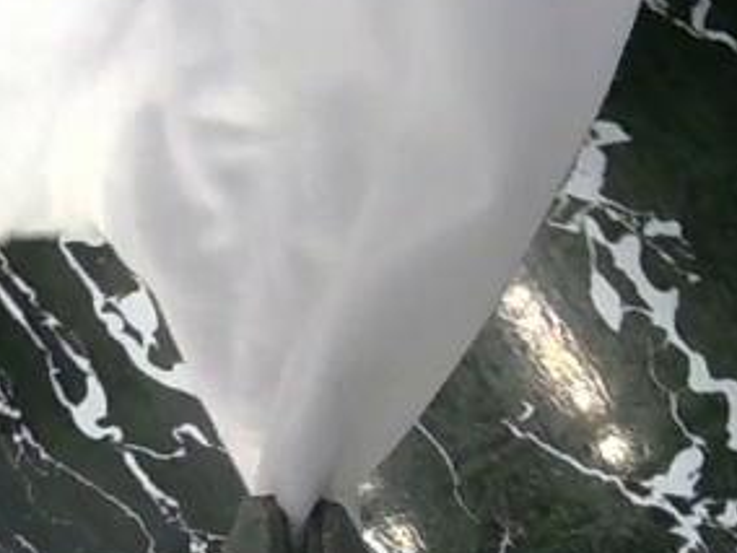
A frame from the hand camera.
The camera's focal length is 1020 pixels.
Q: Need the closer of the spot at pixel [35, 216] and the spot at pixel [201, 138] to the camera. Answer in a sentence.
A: The spot at pixel [201, 138] sits closer.
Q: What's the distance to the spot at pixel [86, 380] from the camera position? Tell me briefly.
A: Looks like 32 cm.
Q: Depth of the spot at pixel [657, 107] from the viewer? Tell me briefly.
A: 23 cm from the camera.
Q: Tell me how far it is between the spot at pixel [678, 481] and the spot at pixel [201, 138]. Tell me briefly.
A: Looks like 15 cm.
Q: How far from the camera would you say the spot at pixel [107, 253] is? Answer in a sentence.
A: The camera is 30 cm from the spot at pixel [107, 253].
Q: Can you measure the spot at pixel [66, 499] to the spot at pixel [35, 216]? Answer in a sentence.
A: The distance is about 11 cm.
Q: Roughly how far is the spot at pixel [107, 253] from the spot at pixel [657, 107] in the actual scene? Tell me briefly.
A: About 16 cm, straight-line.
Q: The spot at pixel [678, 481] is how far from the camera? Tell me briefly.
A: Roughly 27 cm from the viewpoint.
